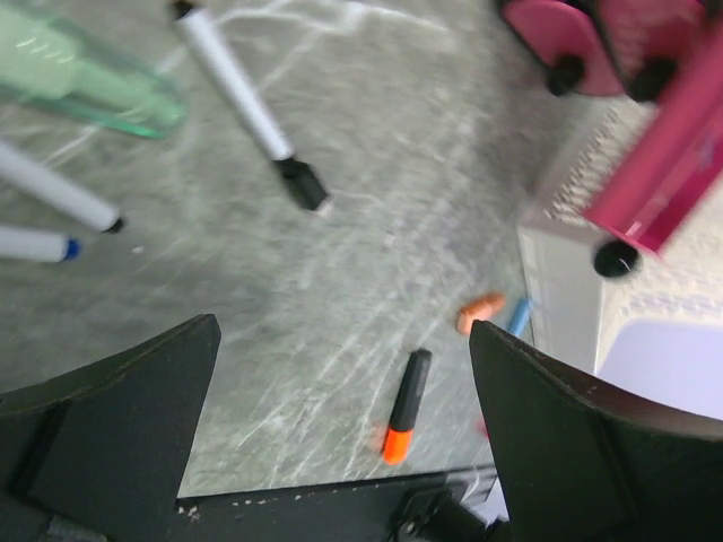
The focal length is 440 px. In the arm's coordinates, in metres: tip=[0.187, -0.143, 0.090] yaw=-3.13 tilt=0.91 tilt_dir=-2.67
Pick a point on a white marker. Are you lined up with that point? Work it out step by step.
White marker: pixel (28, 175)
Going straight down, the gripper lands at: (206, 249)
Gap right in the image ≈ -0.054 m
Gap up in the image ≈ 0.048 m
Image right, in the arm's axes = (cos(yaw), sin(yaw)) = (cos(-3.13), sin(-3.13)) = (-1.000, -0.012)
Image up, in the arm's axes = (-sin(yaw), cos(yaw)) = (0.012, -1.000)
Move = gap right × image right + gap up × image up = -0.054 × (-1.000, -0.012) + 0.048 × (0.012, -1.000) = (0.055, -0.047) m
Goal = tip + move = (0.187, -0.143) + (0.055, -0.047) = (0.242, -0.190) m
Distance to move = √(0.055² + (-0.047)²) = 0.072 m
Lined up (within 0.02 m)? 0.072 ≥ 0.02, so no
